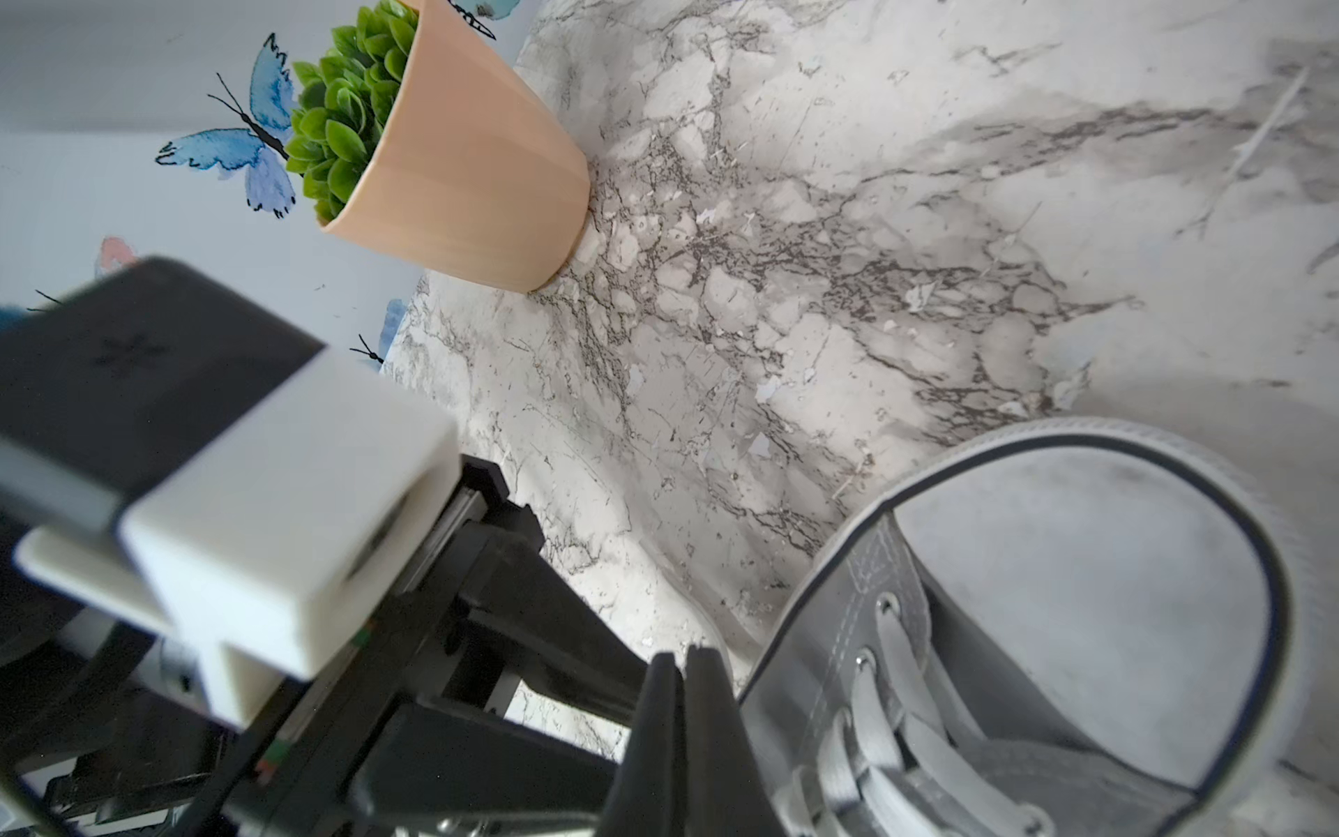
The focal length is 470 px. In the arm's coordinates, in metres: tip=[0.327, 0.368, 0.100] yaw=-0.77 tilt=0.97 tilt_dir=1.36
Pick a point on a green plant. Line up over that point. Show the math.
Green plant: pixel (351, 82)
Going straight down, the gripper lands at: (803, 649)
Offset right in the image ≈ -0.188 m
Offset up in the image ≈ 0.253 m
Image right, in the arm's axes = (cos(yaw), sin(yaw)) = (cos(-0.77), sin(-0.77)) = (0.718, -0.696)
Image up, in the arm's axes = (-sin(yaw), cos(yaw)) = (0.696, 0.718)
Move = offset right × image right + offset up × image up = -0.188 × (0.718, -0.696) + 0.253 × (0.696, 0.718) = (0.041, 0.313) m
Target = tip + move = (0.327, 0.368) + (0.041, 0.313) = (0.368, 0.681) m
Length of the move = √(0.041² + 0.313²) = 0.316 m
Lined up before the move (within 0.02 m)? 0.316 ≥ 0.02, so no
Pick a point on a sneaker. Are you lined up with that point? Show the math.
Sneaker: pixel (1034, 660)
Going straight down, the gripper lands at: (803, 649)
Offset right in the image ≈ 0.058 m
Offset up in the image ≈ 0.005 m, ignoring height (the point only appears below the landing spot because of the viewpoint)
Image right, in the arm's axes = (cos(yaw), sin(yaw)) = (cos(-0.77), sin(-0.77)) = (0.718, -0.696)
Image up, in the arm's axes = (-sin(yaw), cos(yaw)) = (0.696, 0.718)
Move = offset right × image right + offset up × image up = 0.058 × (0.718, -0.696) + 0.005 × (0.696, 0.718) = (0.045, -0.037) m
Target = tip + move = (0.327, 0.368) + (0.045, -0.037) = (0.372, 0.331) m
Length of the move = √(0.045² + (-0.037)²) = 0.058 m
Lined up (within 0.02 m)? 0.058 ≥ 0.02, so no
